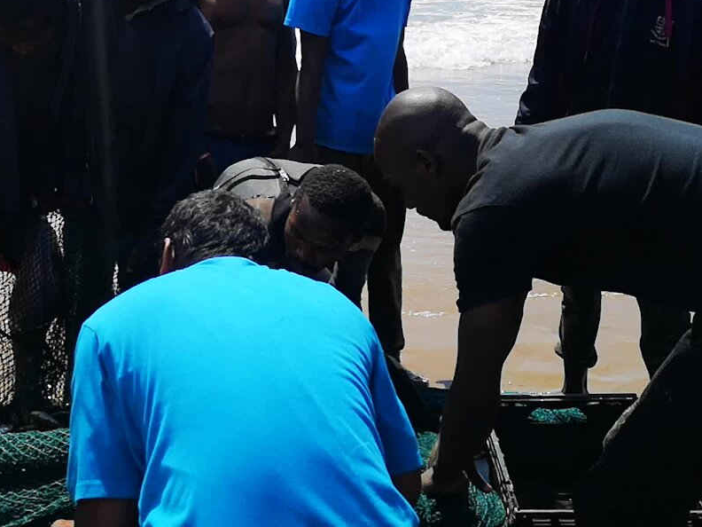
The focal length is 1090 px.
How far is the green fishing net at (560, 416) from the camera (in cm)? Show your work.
Opposite edges: (527, 417), (587, 417)
Real span ≈ 19.1 cm
Apparent span = 587 − 527 = 60 px
Depth = focal length × real span / apparent span = 1090 × 19.1 / 60 = 347.0 cm
